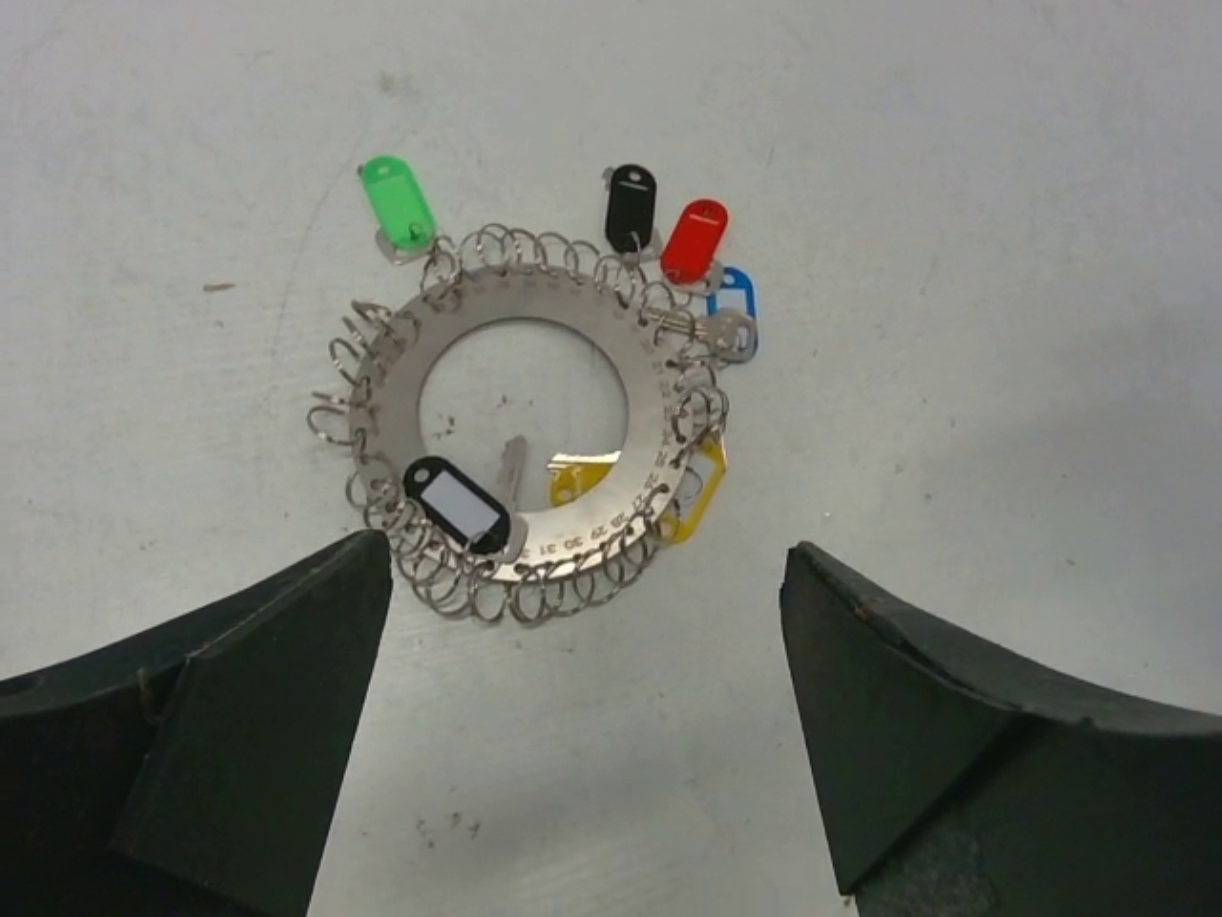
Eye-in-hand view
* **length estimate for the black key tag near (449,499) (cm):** 5
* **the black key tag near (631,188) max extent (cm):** 4
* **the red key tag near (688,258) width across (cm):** 2
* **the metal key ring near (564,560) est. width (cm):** 16
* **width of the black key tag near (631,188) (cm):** 2
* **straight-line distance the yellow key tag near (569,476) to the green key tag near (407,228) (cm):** 13
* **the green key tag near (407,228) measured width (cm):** 2
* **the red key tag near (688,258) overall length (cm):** 4
